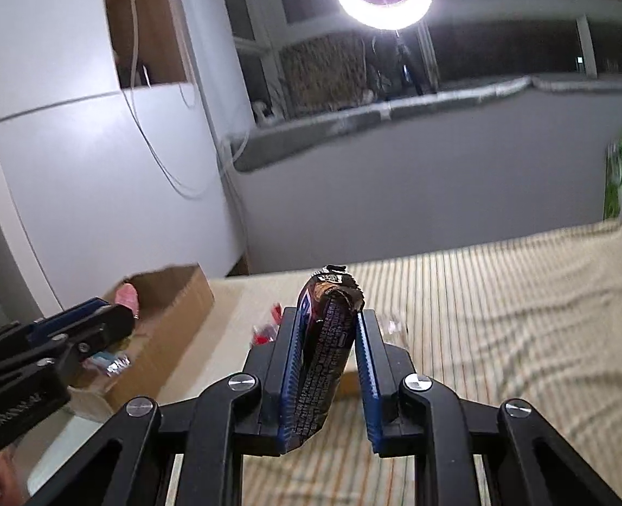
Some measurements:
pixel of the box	(171, 308)
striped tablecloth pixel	(540, 324)
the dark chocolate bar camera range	11.4 centimetres
